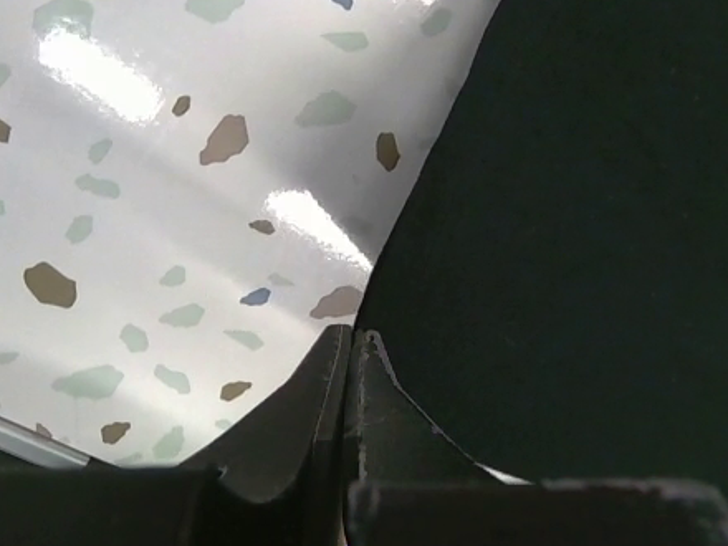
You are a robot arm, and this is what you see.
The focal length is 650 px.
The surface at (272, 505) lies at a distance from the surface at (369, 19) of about 7.4 in.
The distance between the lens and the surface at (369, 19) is 8.1 in.
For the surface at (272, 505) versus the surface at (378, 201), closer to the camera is the surface at (272, 505).
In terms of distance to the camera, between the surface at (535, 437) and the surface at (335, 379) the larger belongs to the surface at (535, 437).
